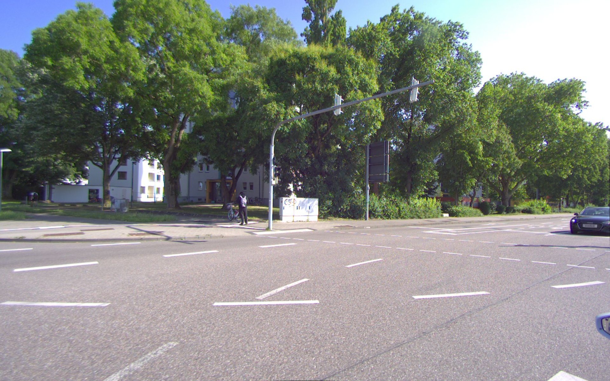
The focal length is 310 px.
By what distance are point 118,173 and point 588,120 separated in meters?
84.0

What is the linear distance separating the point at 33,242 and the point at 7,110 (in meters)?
47.6

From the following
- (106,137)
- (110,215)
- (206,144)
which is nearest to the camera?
(110,215)

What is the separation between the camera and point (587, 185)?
6800cm

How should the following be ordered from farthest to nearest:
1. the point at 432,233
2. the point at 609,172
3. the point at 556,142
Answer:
the point at 609,172 > the point at 556,142 > the point at 432,233

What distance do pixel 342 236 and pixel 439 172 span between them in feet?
84.0

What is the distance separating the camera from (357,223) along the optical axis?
1833cm

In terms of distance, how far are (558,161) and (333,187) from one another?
4392 cm

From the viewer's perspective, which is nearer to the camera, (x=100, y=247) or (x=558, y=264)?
(x=558, y=264)

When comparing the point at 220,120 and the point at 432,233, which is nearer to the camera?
the point at 432,233

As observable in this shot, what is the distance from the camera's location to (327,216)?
21460 millimetres

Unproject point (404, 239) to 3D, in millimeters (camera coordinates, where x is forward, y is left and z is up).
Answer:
(11351, -3545, -1639)

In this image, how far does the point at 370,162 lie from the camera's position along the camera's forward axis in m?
22.7

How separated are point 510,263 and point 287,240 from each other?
6411 mm

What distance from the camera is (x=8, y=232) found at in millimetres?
11871

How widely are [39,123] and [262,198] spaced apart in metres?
25.0

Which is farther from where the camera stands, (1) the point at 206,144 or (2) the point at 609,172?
(2) the point at 609,172

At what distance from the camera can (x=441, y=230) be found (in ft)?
50.5

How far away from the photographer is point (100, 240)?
36.2 feet

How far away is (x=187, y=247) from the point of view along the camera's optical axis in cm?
918

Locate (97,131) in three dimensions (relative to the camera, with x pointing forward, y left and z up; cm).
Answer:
(2758, 1855, 520)

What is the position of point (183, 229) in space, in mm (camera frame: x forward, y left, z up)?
(13901, 5510, -1544)

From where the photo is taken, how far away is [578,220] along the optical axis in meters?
15.8
